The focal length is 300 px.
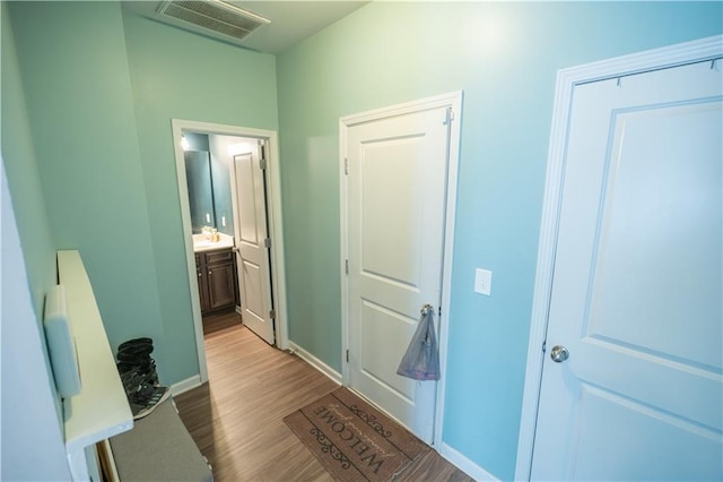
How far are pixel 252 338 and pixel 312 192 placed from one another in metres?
1.82

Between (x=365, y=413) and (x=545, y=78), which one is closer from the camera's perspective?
(x=545, y=78)

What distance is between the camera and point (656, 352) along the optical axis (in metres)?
1.10

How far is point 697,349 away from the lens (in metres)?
1.02

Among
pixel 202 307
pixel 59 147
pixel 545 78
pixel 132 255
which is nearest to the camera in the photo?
pixel 545 78

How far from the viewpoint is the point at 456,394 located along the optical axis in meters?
1.72

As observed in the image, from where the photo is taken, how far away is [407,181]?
176cm

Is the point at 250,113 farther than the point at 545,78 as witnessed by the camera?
Yes

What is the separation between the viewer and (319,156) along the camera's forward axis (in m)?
2.35

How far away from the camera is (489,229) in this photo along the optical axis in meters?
1.46

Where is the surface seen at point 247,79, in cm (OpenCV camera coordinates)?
(-93, -132, 247)

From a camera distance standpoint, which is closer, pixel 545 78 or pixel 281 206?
pixel 545 78

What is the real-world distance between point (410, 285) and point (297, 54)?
198 centimetres

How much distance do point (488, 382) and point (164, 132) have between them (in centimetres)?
262

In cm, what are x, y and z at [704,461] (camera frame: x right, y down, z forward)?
(121, 77, 106)

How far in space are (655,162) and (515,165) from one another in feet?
1.49

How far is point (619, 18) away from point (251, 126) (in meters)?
2.37

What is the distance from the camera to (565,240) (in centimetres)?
124

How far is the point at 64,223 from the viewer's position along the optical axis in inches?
65.6

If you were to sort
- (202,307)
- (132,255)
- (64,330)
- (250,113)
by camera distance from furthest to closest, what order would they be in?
(202,307)
(250,113)
(132,255)
(64,330)

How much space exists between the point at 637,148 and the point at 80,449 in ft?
5.65

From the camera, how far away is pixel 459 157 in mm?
1524

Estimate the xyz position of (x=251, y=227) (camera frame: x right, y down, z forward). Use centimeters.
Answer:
(-112, -13, 307)
